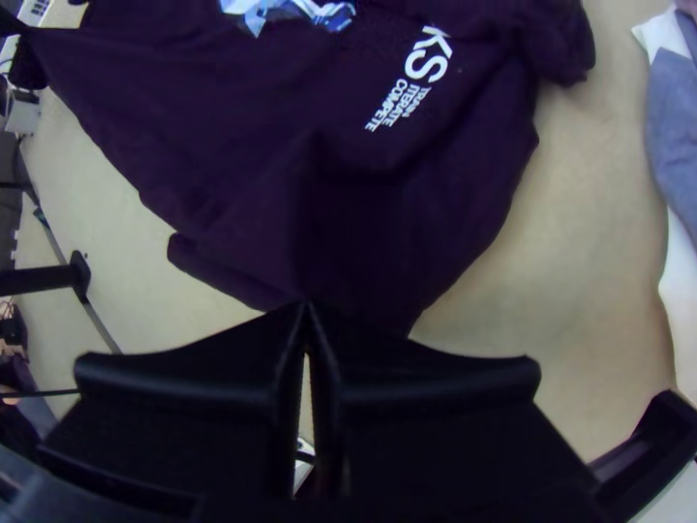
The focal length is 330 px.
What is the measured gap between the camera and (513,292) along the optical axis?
18.4 cm

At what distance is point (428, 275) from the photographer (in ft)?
0.559

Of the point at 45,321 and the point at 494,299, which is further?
the point at 45,321

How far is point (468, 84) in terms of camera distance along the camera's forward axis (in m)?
0.154

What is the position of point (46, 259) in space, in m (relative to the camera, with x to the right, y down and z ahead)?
(-0.430, 0.013, 0.333)

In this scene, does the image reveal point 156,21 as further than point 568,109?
Yes

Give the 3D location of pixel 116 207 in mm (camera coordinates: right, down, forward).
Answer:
(-228, -48, 268)

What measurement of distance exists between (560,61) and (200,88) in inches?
9.50

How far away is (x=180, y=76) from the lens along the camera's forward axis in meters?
0.212

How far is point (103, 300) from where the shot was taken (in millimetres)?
291

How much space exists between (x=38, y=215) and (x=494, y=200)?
55.5 cm

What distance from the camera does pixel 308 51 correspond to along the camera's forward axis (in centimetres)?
19.5

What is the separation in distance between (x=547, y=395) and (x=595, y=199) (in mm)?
129

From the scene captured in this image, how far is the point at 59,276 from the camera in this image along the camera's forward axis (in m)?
0.270

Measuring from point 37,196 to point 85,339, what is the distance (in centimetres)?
24.4

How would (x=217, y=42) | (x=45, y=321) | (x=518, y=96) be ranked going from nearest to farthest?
(x=518, y=96) → (x=217, y=42) → (x=45, y=321)

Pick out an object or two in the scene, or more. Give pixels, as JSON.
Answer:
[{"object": "t-shirt", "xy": [231, 145]}]

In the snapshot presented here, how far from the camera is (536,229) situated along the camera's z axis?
0.576ft
